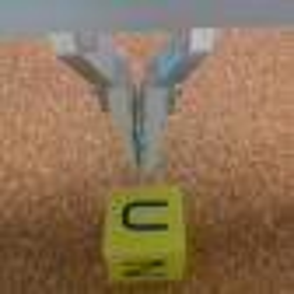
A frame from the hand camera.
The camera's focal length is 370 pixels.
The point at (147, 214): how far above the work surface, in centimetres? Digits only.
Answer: 4.1
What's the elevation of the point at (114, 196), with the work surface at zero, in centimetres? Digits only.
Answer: 4.1
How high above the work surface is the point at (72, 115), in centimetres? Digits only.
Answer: 0.0
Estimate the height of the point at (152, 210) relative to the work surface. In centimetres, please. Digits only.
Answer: 4.1
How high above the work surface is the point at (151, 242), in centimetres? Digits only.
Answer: 3.9
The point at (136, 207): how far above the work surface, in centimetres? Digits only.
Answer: 4.1
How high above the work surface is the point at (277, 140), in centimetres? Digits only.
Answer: 0.0
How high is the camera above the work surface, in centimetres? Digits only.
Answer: 18.5
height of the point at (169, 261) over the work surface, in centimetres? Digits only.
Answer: 2.8
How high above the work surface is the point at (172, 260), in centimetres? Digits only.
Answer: 2.9
